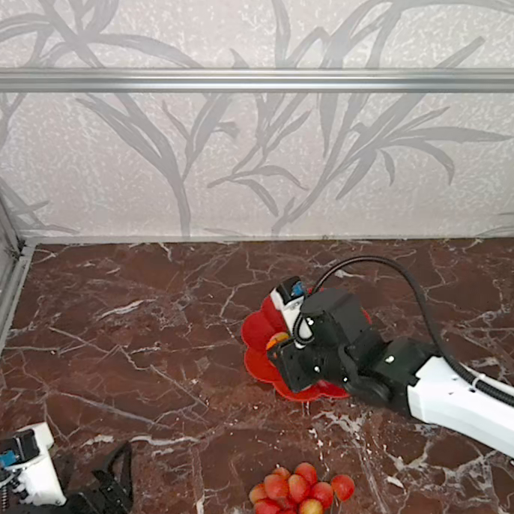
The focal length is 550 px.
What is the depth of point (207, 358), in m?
1.043
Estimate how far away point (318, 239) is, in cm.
127.0
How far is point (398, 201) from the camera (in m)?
1.214
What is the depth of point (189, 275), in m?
1.178
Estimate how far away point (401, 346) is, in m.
0.623
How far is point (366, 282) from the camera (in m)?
1.170
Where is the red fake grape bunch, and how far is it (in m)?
(288, 502), 0.831 m
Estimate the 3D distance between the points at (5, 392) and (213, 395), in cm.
37.6
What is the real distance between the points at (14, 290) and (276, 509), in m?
0.730
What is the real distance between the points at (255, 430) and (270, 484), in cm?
14.1
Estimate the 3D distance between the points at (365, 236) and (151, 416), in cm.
61.3
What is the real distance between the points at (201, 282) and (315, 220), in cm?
29.9
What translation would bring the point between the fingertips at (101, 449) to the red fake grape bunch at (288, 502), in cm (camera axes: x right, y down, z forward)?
24.9, 11.3, 11.6
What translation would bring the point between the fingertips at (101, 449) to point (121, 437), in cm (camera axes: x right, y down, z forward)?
-2.9, 4.5, 23.0
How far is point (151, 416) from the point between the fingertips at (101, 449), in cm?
25.3
